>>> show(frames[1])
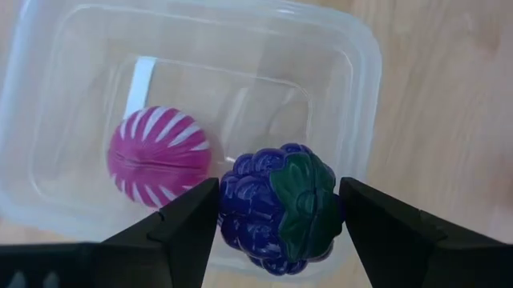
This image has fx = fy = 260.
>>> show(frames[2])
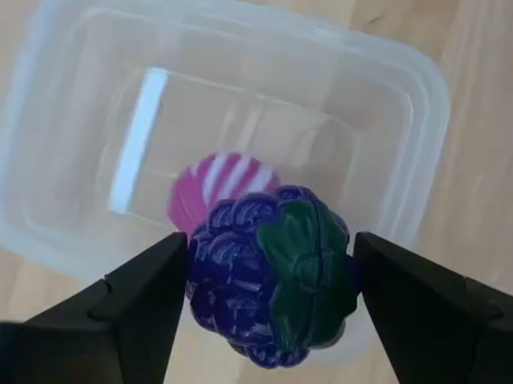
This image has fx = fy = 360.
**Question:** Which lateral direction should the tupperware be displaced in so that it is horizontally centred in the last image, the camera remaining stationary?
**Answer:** right

